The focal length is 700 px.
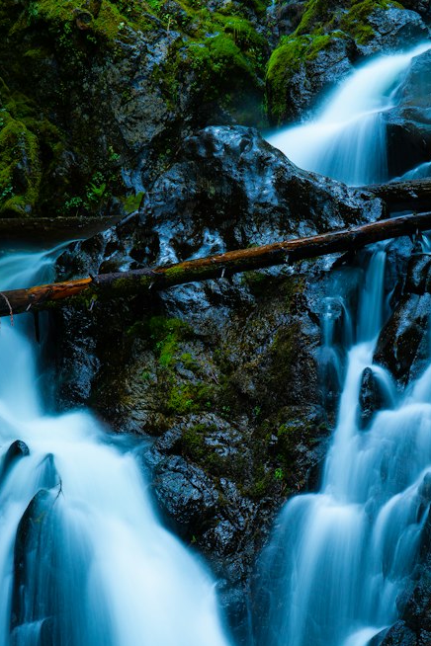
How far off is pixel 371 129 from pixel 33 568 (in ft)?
26.0

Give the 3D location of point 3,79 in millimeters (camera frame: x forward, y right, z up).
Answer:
(13340, -3783, 4155)

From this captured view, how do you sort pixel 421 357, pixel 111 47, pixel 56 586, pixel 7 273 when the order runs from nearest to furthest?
pixel 56 586 → pixel 421 357 → pixel 7 273 → pixel 111 47

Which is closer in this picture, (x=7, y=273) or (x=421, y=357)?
(x=421, y=357)

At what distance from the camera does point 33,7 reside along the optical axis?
531 inches

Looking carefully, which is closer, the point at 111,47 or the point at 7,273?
the point at 7,273

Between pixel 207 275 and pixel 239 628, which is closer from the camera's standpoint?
pixel 239 628

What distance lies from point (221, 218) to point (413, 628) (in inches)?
207

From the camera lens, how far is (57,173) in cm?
1257

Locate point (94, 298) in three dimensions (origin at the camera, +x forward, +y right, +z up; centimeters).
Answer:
(751, -129, 21)

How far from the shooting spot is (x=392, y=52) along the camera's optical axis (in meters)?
13.3

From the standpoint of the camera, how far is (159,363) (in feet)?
26.1

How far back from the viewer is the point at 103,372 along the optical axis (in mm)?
8197

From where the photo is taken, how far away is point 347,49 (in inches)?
528

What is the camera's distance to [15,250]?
36.3 feet

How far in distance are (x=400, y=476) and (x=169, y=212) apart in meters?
4.43

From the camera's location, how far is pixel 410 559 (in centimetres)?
549

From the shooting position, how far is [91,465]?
23.0 feet

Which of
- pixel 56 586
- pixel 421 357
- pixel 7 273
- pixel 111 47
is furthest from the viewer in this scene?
pixel 111 47

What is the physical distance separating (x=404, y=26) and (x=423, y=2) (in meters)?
1.53

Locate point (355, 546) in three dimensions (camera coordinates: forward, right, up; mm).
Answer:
(5786, 1210, -1936)

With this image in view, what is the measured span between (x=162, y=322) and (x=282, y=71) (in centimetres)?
706

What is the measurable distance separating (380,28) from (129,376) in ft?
29.5
